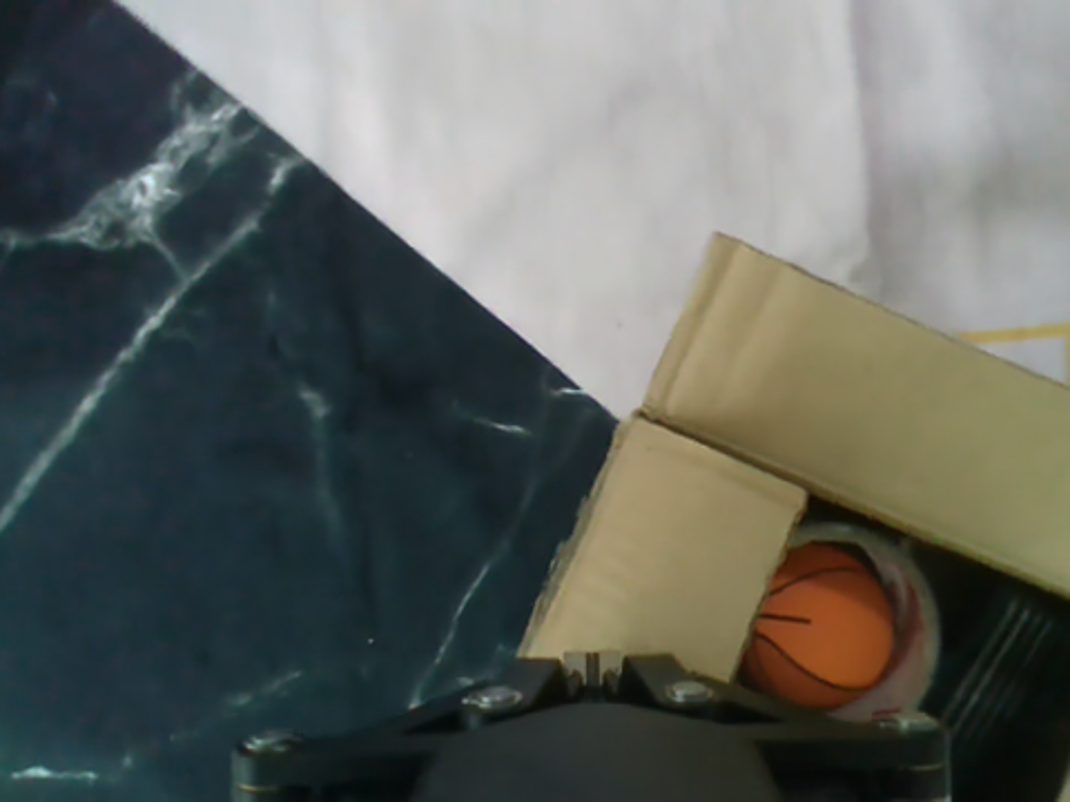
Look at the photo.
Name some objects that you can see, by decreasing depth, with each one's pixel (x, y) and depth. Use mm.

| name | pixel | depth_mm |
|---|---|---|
| white cloth | [571, 168] | 423 |
| orange mini basketball | [825, 629] | 362 |

